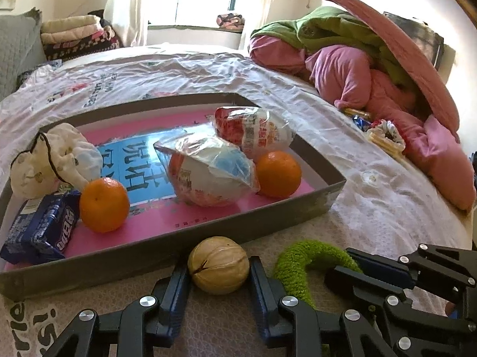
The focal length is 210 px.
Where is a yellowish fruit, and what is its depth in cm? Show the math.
Location: (217, 265)
Edges: (191, 277), (246, 253)
Size in the image = sqrt((246 - 191)**2 + (277 - 253)**2) = 60 px
Actual size ~ 3.1 cm
Distance from the camera = focal length * actual size / size in the image = 210 * 3.1 / 60 = 10.8 cm
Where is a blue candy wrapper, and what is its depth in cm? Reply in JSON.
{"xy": [45, 213], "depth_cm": 10.7}
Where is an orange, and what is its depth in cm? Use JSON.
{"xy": [105, 205], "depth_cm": 11.9}
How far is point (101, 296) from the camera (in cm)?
10.5
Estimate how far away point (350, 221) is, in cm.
17.1
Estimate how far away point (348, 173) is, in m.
0.233
